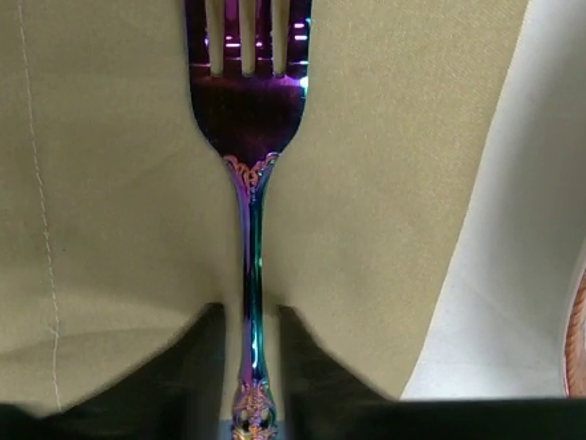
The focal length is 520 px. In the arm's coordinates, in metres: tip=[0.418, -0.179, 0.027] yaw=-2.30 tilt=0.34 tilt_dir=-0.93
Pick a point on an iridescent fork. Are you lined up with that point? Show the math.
Iridescent fork: pixel (249, 114)
Going straight down, the gripper lands at: (251, 315)
Error right in the image ≈ 0.001 m
Error up in the image ≈ 0.059 m
Image right, in the arm's axes = (cos(yaw), sin(yaw)) = (cos(-2.30), sin(-2.30)) = (-0.666, -0.746)
Image up, in the arm's axes = (-sin(yaw), cos(yaw)) = (0.746, -0.666)
Move = error right × image right + error up × image up = 0.001 × (-0.666, -0.746) + 0.059 × (0.746, -0.666) = (0.043, -0.040) m
Goal = tip + move = (0.418, -0.179) + (0.043, -0.040) = (0.461, -0.219) m
Length of the move = √(0.043² + (-0.040)²) = 0.059 m
Lined up (within 0.02 m)? 0.059 ≥ 0.02, so no
